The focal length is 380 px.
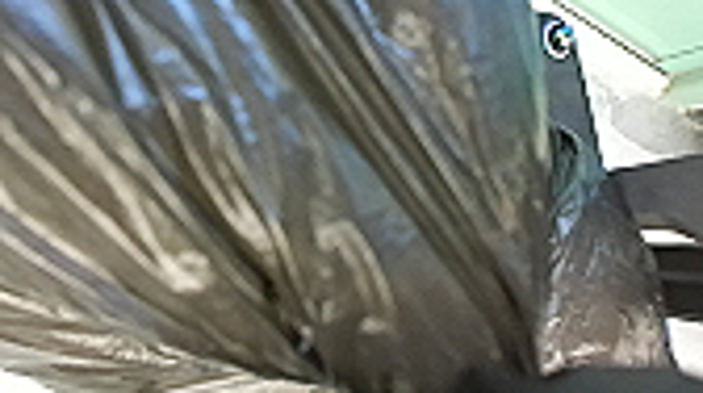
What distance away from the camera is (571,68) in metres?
0.57

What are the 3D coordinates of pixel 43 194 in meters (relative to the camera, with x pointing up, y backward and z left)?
(0.001, -0.093, 0.076)

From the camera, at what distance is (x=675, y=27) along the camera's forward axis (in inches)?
40.26

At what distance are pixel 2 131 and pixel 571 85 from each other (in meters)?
0.65

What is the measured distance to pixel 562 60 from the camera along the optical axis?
1.864 feet

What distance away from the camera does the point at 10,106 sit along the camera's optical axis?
8.8cm

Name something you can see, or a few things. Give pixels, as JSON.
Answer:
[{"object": "dark bag", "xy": [345, 190]}]

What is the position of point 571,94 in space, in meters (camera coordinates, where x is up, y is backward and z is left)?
(0.155, -0.570, -0.330)

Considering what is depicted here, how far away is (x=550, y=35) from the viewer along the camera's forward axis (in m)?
0.57

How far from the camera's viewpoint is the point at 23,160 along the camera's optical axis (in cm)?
9.0

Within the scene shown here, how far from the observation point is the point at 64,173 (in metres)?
0.09

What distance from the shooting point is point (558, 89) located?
55.9 centimetres
